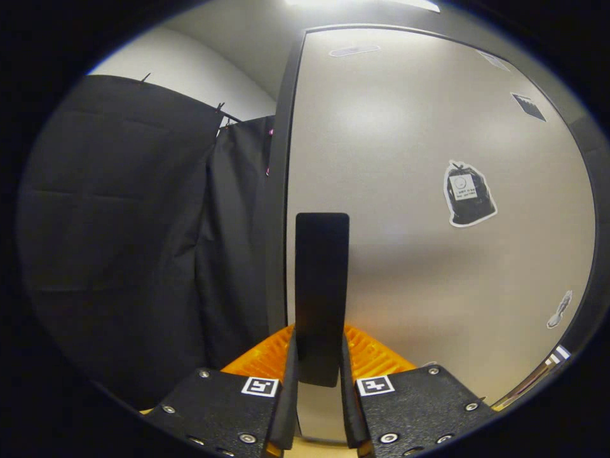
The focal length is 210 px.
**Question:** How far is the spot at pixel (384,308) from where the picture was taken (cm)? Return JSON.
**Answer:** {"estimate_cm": 12.2}

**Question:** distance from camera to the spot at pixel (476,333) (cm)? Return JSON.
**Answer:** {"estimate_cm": 9.6}

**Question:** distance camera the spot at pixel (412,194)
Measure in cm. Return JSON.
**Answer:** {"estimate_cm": 11.9}

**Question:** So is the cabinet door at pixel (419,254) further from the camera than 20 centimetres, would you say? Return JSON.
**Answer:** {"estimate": false}

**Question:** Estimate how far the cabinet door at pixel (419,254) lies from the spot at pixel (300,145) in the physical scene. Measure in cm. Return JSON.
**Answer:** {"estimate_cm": 12.2}

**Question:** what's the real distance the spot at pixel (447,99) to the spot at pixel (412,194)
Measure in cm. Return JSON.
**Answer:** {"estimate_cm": 11.2}

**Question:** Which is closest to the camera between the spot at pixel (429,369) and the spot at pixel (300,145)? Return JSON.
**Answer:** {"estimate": "spot at pixel (429,369)"}

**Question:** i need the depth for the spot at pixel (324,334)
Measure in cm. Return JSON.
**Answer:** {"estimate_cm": 10.6}

